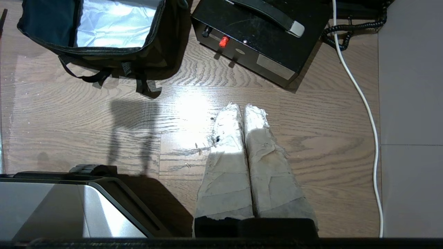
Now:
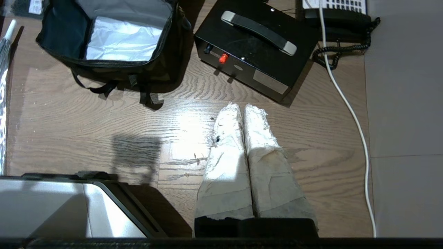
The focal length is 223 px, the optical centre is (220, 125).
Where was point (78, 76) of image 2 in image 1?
[68, 64]
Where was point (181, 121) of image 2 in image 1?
[181, 109]
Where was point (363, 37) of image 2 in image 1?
[378, 12]
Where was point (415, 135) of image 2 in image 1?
[433, 123]
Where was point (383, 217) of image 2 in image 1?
[391, 206]
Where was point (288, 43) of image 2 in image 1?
[295, 23]
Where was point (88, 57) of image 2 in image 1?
[78, 43]
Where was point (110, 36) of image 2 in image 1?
[100, 19]
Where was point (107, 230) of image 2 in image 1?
[105, 229]
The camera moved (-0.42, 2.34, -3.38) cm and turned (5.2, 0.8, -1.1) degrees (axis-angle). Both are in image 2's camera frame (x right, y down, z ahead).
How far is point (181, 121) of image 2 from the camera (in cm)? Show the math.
Same point in image 1: (181, 109)
Lens distortion: small
Without the rotation = (181, 109) rotated by (-5.2, -0.8, 1.1) degrees = (178, 128)
Parallax in y = 128 − 121 = 7 px, too small to triangulate
Depth by eye ≈ 67.2 cm
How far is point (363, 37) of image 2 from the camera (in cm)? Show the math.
Same point in image 1: (378, 12)
Lens distortion: small
Without the rotation = (378, 12) rotated by (-5.2, -0.8, 1.1) degrees = (369, 40)
Parallax in x = 369 − 363 = 6 px, too small to triangulate
Depth by eye ≈ 66.5 cm
